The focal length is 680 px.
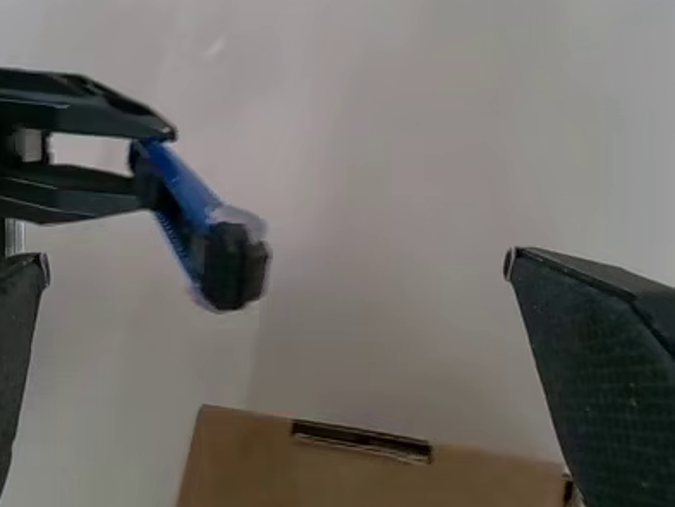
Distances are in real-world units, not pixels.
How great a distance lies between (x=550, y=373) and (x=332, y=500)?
66 mm

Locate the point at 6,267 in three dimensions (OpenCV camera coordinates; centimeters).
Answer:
(-4.4, 0.2, 8.6)

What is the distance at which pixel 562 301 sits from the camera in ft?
0.30

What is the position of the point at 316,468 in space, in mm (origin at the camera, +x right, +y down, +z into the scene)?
(-5, 45, 146)

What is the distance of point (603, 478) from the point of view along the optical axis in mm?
83

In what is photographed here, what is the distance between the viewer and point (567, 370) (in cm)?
9.1

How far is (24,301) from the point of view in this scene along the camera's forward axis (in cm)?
9.0

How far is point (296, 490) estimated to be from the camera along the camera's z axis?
0.14 m

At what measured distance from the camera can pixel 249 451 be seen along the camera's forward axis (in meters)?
0.15

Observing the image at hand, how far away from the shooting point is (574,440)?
89 millimetres

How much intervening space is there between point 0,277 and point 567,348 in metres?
0.07

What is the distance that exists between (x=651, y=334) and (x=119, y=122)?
141 mm

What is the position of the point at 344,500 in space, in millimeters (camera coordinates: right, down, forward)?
(1, 51, 143)

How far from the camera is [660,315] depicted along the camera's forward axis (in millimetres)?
75

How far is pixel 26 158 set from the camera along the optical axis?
0.18m
